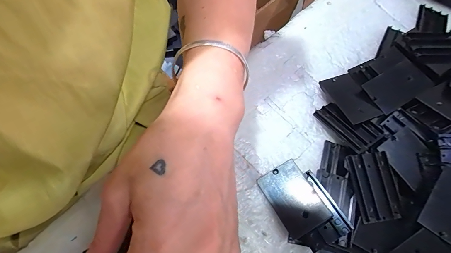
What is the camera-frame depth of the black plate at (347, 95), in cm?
27.1
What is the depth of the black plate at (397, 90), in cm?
27.1
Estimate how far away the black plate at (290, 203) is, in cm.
23.0
